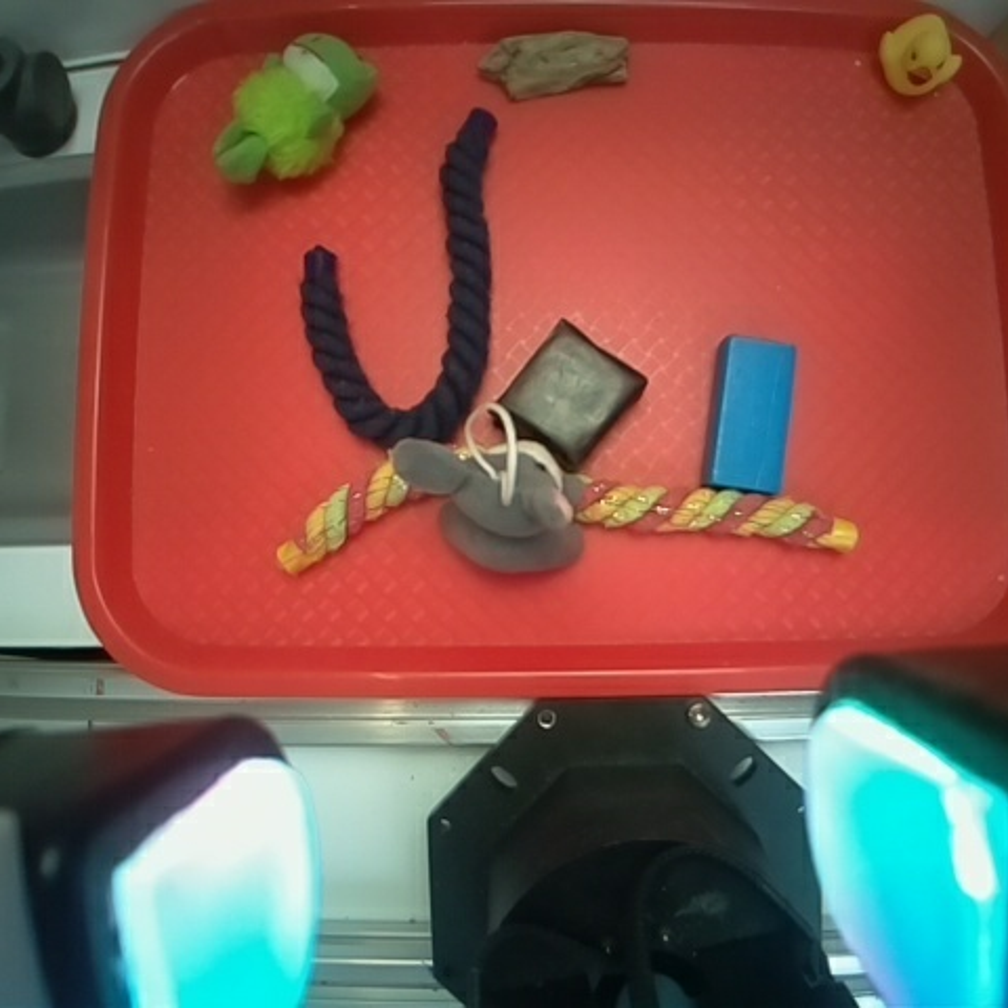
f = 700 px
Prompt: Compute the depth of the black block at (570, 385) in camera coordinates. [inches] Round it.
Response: Approximately 10 inches

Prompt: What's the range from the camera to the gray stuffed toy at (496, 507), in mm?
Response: Approximately 240 millimeters

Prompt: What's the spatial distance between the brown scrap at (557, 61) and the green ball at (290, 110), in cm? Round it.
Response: Approximately 11 centimeters

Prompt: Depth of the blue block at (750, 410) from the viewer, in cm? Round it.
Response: Approximately 27 centimeters

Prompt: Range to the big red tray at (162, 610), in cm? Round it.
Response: Approximately 28 centimeters

